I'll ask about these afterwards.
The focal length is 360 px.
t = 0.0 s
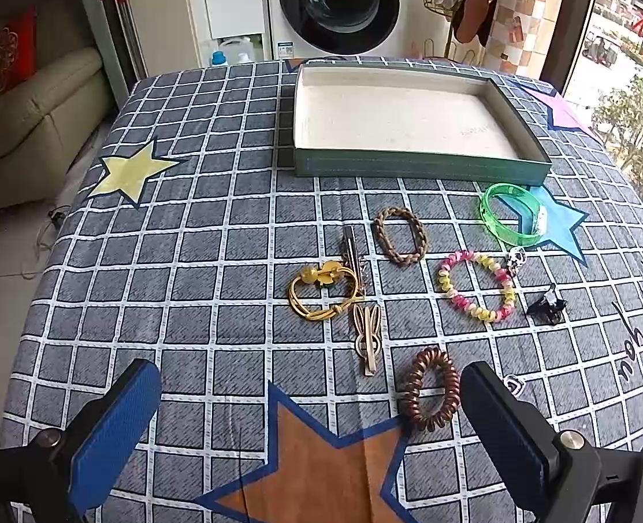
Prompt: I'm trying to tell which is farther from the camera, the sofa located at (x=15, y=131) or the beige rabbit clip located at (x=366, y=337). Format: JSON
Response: {"result": "sofa"}

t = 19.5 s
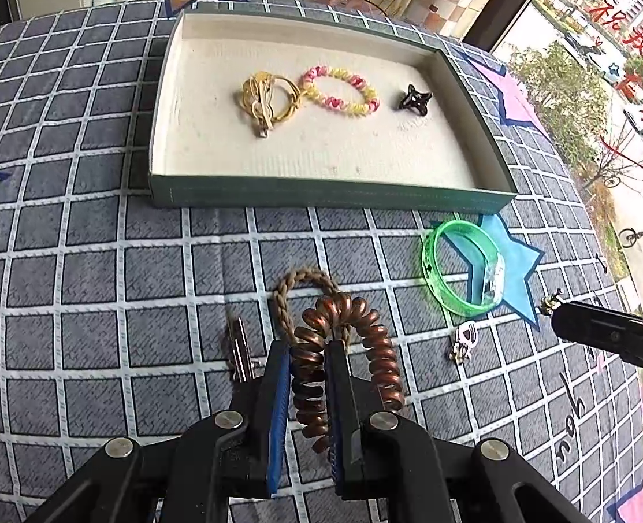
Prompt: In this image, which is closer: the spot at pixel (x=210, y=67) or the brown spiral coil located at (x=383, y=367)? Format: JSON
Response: {"result": "brown spiral coil located at (x=383, y=367)"}

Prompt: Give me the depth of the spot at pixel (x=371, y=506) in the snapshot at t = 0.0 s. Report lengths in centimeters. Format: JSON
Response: {"result_cm": 18.8}

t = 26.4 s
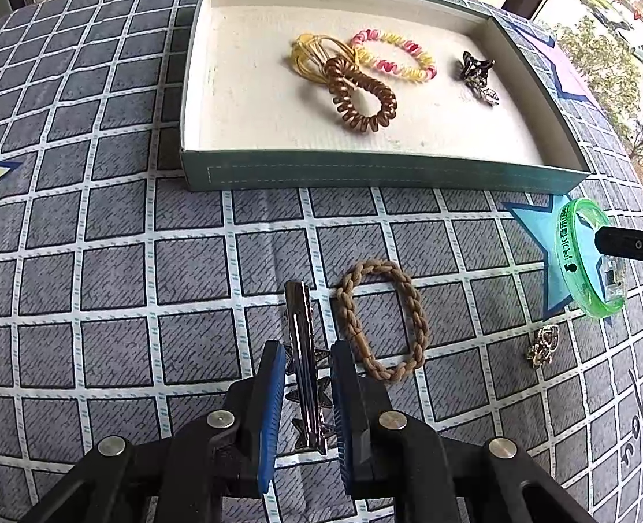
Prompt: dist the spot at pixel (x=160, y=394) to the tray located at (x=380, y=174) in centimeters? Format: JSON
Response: {"result_cm": 16.2}

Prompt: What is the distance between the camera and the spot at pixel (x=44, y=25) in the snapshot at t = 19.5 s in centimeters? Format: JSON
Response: {"result_cm": 24.9}

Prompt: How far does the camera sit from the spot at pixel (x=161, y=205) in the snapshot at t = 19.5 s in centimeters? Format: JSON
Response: {"result_cm": 21.2}

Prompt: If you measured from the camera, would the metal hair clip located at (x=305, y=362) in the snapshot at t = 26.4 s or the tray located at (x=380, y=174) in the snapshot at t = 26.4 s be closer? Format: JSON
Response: {"result": "metal hair clip"}

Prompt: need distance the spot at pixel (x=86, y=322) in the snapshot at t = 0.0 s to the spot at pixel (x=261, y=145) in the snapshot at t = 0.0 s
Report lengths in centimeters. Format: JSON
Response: {"result_cm": 26.6}

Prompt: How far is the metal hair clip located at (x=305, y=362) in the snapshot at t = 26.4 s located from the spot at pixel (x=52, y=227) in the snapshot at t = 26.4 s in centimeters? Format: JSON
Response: {"result_cm": 16.2}

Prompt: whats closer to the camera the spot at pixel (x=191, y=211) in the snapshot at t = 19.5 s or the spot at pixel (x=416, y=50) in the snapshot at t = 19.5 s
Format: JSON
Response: {"result": "spot at pixel (x=191, y=211) in the snapshot at t = 19.5 s"}

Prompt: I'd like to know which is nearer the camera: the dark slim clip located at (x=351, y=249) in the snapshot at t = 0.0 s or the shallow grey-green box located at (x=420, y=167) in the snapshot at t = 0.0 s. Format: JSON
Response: {"result": "dark slim clip"}

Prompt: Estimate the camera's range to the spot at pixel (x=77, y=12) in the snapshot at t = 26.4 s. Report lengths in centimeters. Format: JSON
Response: {"result_cm": 23.1}

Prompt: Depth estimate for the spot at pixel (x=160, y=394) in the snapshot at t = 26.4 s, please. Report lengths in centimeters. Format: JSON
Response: {"result_cm": 14.7}

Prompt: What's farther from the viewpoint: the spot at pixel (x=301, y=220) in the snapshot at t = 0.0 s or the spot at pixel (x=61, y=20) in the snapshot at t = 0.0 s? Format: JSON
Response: {"result": "spot at pixel (x=61, y=20) in the snapshot at t = 0.0 s"}

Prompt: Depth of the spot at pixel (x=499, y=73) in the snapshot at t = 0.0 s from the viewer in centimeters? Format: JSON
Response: {"result_cm": 53.6}

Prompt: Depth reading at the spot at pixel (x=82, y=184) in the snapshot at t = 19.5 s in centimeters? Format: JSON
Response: {"result_cm": 20.4}

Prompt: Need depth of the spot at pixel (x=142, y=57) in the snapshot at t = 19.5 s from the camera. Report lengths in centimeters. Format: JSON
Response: {"result_cm": 26.6}

